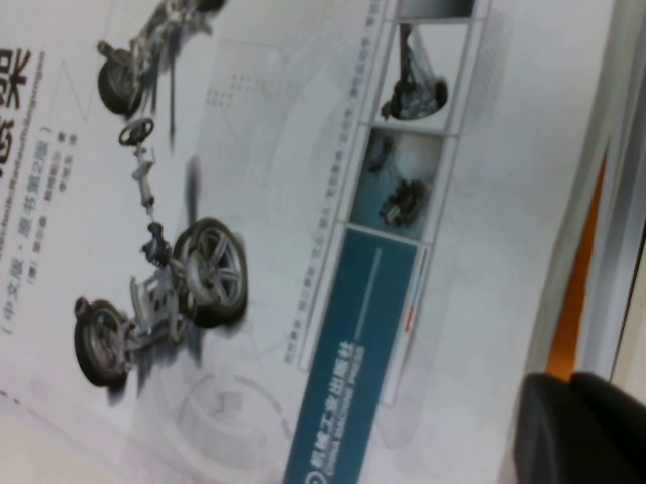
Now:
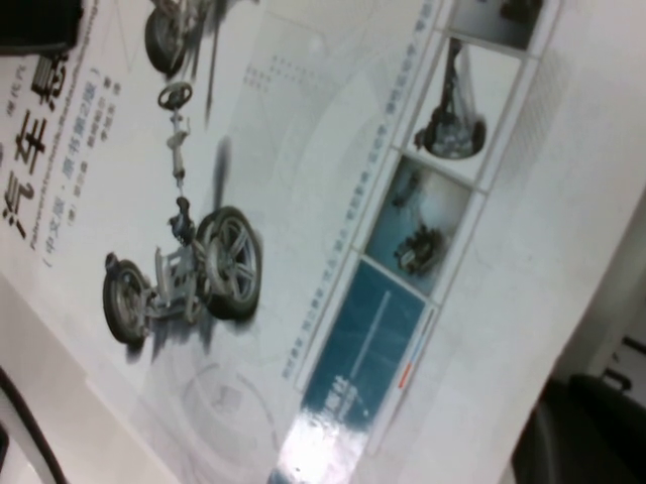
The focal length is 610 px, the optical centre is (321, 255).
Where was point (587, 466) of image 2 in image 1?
on the gripper
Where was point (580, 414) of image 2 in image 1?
on the gripper
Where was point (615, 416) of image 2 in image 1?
on the gripper
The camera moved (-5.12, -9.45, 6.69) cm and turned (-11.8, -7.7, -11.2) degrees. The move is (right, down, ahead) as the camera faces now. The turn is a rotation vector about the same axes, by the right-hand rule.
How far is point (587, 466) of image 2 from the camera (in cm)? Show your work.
Same point in image 1: it moves with the camera, so can't triangulate
Depth by eye: about 8.3 cm
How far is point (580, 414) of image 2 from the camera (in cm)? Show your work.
Same point in image 1: it moves with the camera, so can't triangulate
Depth by eye: about 9.7 cm
